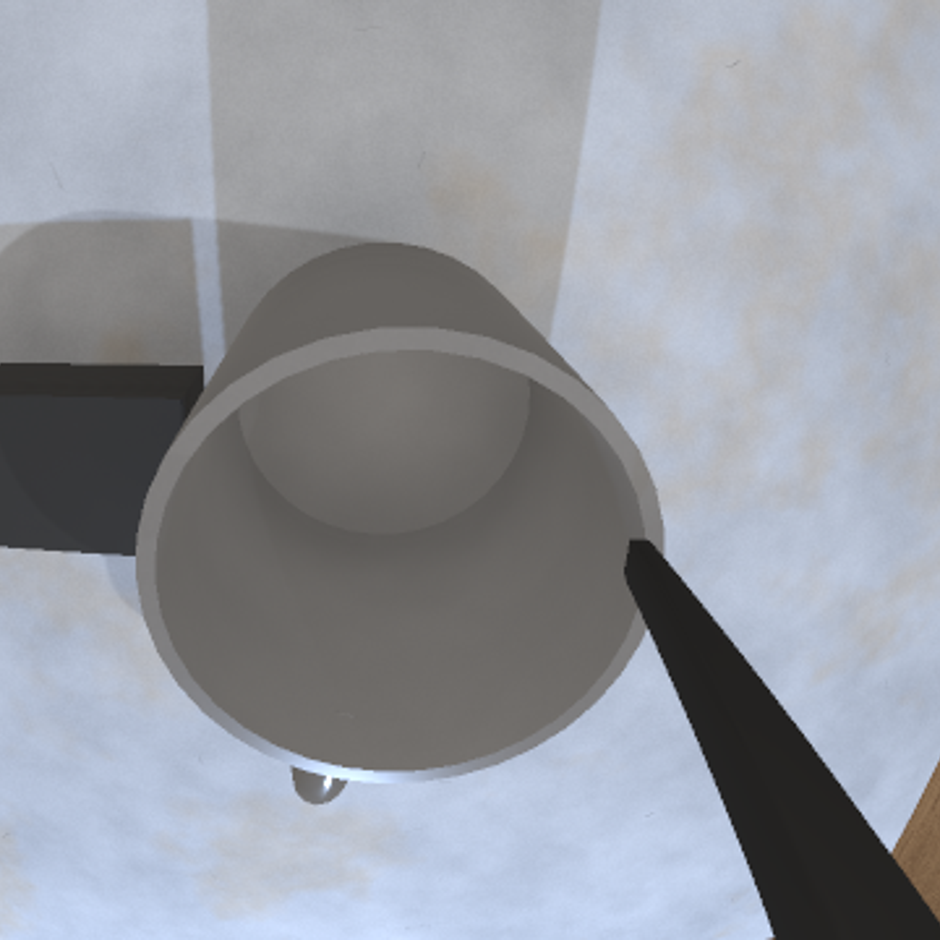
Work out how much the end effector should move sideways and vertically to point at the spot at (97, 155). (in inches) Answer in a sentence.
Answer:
The move is 2.0 in left and 2.1 in up.
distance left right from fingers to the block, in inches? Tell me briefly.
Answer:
Roughly 2.1 in left.
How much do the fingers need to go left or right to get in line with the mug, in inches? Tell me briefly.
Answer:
Probably 0.9 in right.
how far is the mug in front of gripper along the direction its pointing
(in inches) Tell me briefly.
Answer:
3.6 in.
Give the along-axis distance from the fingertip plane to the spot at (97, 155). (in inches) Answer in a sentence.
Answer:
That'd be 3.7 in.
